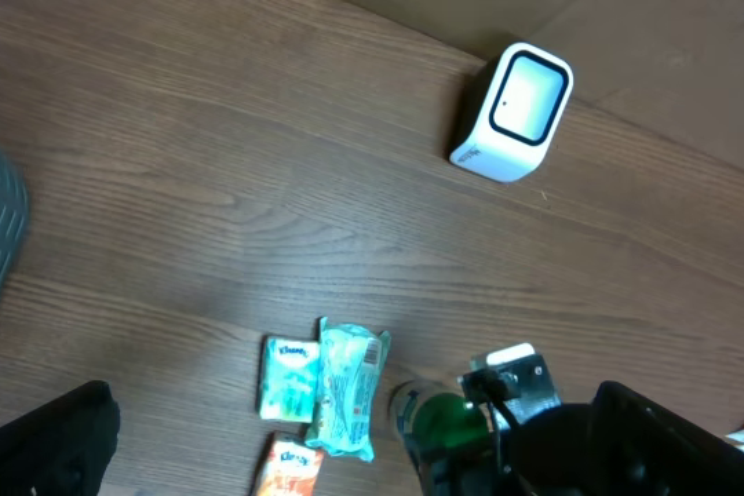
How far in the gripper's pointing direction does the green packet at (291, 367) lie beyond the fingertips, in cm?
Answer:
25.6
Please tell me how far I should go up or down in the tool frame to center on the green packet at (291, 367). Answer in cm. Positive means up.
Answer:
-21.1
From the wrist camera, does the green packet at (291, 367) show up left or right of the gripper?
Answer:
left
